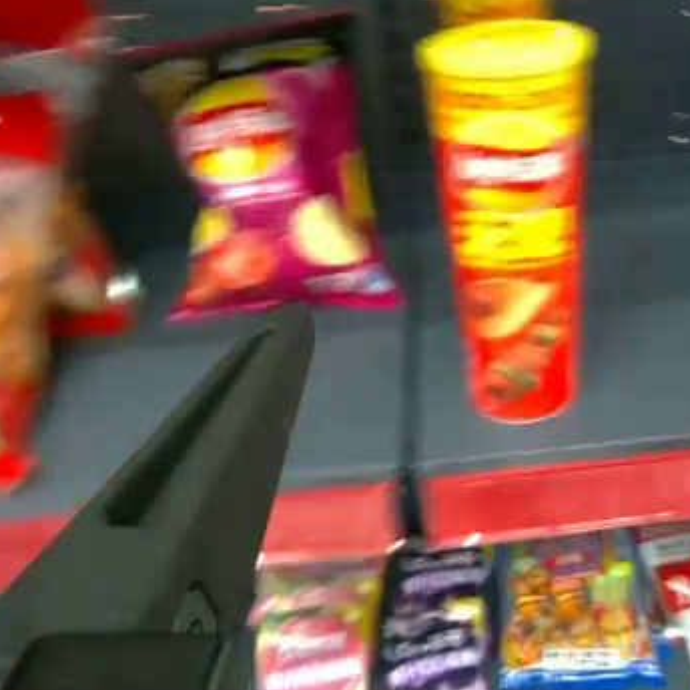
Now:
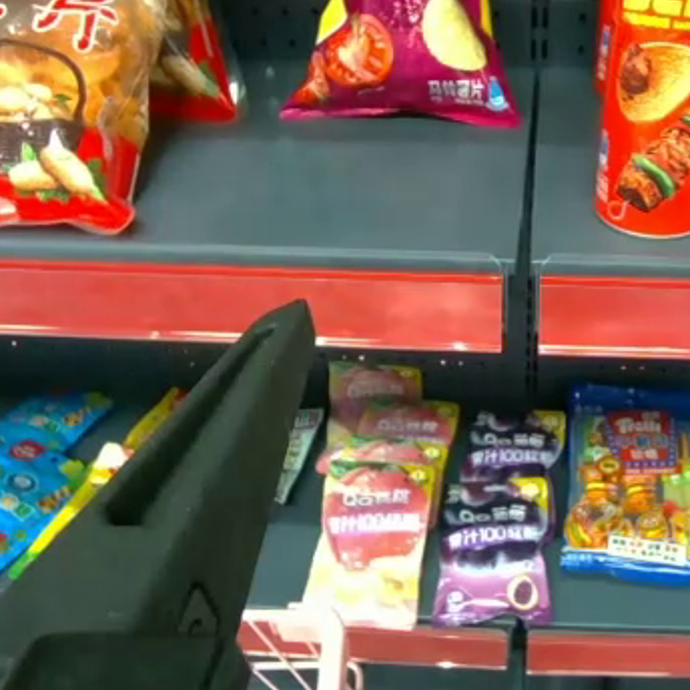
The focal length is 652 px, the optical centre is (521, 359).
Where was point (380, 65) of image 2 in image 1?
[259, 271]
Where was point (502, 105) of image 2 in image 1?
[381, 288]
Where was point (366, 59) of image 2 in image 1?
[245, 268]
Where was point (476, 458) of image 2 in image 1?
[408, 586]
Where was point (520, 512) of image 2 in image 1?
[456, 637]
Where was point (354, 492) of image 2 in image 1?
[289, 643]
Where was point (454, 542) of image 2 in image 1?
[394, 681]
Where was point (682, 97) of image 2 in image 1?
[526, 317]
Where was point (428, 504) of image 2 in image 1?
[364, 644]
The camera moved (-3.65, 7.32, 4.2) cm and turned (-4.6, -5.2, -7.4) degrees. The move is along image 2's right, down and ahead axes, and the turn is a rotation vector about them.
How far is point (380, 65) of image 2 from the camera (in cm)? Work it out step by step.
In image 1: (259, 271)
Lens distortion: small
Corrected for the turn = (259, 271) rotated by (4.6, 5.2, 7.4) degrees = (338, 192)
Disparity in y = 192 - 65 = 127 px
Pixels from centre = 192 - 359 = -167 px
Depth = (focal length · move down - pixels from centre · move ahead) / disparity = (652 · 7.32 - (-167) · 4.2) / 127 = (4772.64 - (-701.4)) / 127 = 5474.04 / 127 = 43.1 cm
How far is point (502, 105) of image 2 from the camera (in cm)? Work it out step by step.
In image 1: (381, 288)
Lens distortion: small
Corrected for the turn = (381, 288) rotated by (4.6, 5.2, 7.4) degrees = (454, 222)
Disparity in y = 222 - 105 = 117 px
Pixels from centre = 222 - 359 = -137 px
Depth = (focal length · move down - pixels from centre · move ahead) / disparity = (652 · 7.32 - (-137) · 4.2) / 117 = (4772.64 - (-575.4)) / 117 = 5348.04 / 117 = 45.7 cm
